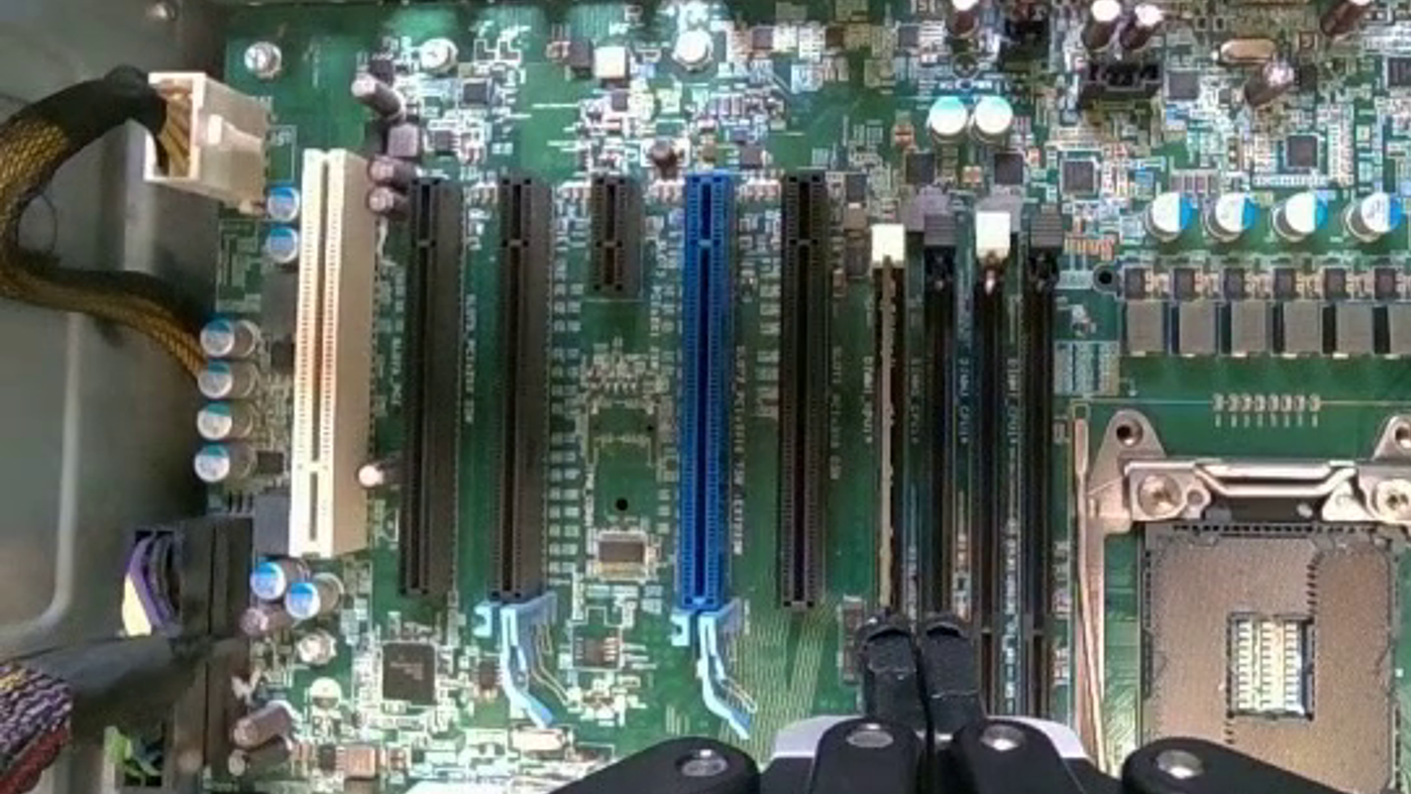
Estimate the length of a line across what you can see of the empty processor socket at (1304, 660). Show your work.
Physical size ≈ 4.9 cm
Endpoints: (1147, 659), (1392, 662)
Apparent size = √((1392 - 1147)² + (662 - 659)²) = 245 px
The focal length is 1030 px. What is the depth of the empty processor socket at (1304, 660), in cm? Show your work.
Depth = focal length · physical size / apparent size = 1030 · 4.9 / 245 = 20.6 cm
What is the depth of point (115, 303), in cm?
20.6
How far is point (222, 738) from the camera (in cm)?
21.8
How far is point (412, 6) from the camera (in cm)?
23.0
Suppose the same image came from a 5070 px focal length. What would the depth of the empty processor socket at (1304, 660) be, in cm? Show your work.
Depth = focal length · physical size / apparent size = 5070 · 4.9 / 245 = 101.4 cm
